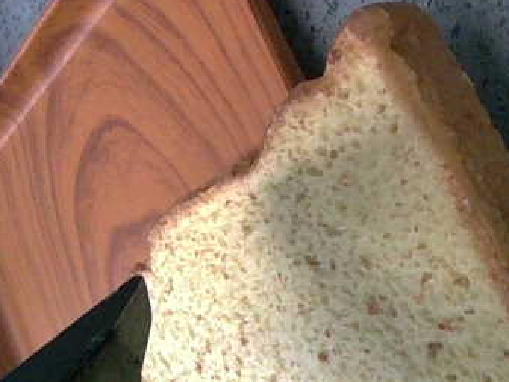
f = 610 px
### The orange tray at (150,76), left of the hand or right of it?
left

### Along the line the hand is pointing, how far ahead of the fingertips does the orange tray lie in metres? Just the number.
0.096

